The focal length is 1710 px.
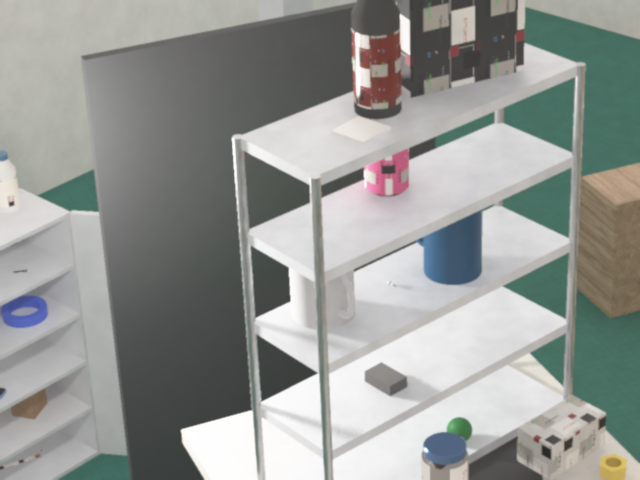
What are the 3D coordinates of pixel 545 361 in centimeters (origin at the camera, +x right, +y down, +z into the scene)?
(59.1, 31.9, 448.5)

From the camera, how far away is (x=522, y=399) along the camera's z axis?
2.73 meters

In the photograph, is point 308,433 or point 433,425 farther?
point 433,425

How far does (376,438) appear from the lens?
2.65m

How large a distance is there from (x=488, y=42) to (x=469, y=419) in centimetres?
63.5

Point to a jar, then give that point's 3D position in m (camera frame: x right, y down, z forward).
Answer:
(445, 457), at (0.175, 0.304, 2.390)

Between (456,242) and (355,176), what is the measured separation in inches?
24.13

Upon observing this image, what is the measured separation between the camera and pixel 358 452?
8.594 feet

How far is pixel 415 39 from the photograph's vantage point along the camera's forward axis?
2.32m

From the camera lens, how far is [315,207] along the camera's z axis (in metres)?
2.18

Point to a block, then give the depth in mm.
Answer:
[385, 379], 2500 mm

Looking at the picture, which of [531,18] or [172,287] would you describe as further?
[531,18]

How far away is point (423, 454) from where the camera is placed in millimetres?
2425

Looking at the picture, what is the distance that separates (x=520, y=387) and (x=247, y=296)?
0.58m

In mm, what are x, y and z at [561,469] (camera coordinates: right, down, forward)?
(364, 346, 2577)

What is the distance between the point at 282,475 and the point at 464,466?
0.31m

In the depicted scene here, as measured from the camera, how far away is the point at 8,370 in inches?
159.27

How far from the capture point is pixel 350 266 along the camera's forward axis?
2.27m
